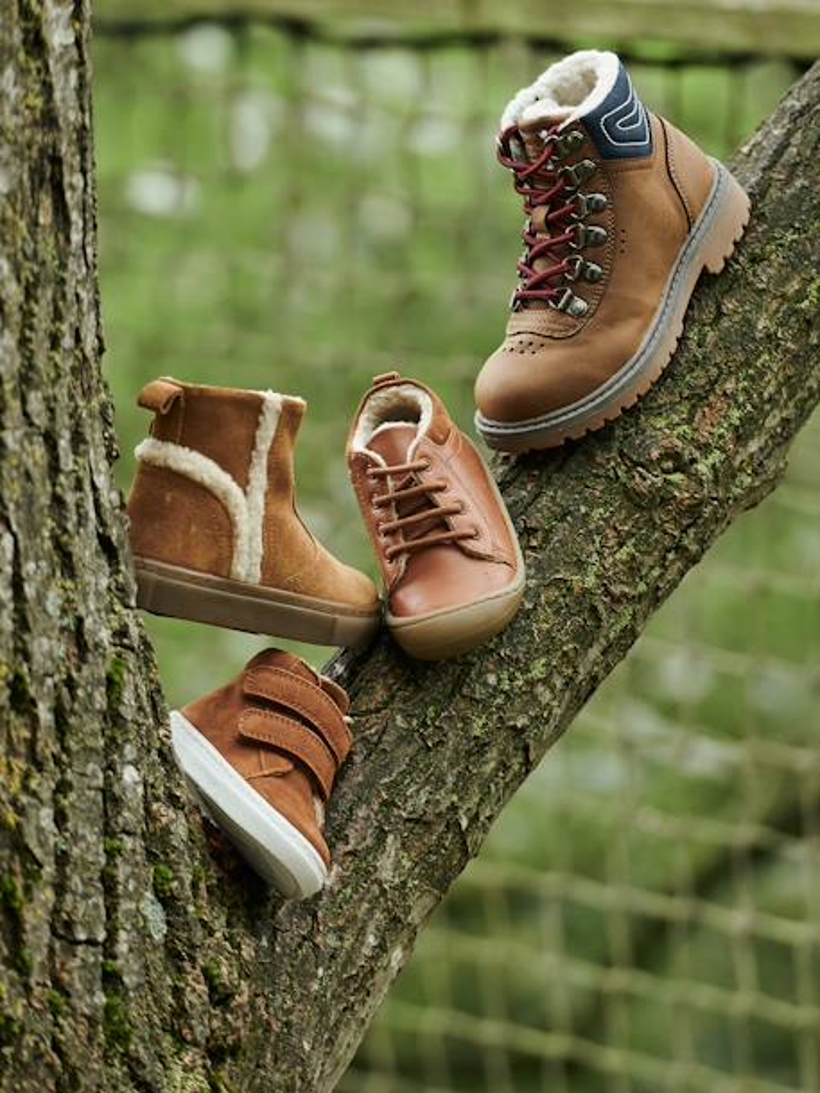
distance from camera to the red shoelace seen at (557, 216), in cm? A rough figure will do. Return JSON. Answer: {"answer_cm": 151}
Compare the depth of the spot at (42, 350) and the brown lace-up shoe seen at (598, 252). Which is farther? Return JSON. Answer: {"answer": "brown lace-up shoe seen at (598, 252)"}
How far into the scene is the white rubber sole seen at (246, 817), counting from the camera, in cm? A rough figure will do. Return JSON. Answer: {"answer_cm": 138}
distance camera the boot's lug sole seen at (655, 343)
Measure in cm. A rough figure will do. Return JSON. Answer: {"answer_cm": 151}
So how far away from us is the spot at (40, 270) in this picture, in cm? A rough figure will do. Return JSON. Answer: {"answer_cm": 127}
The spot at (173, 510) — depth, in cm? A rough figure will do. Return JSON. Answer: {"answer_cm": 140}
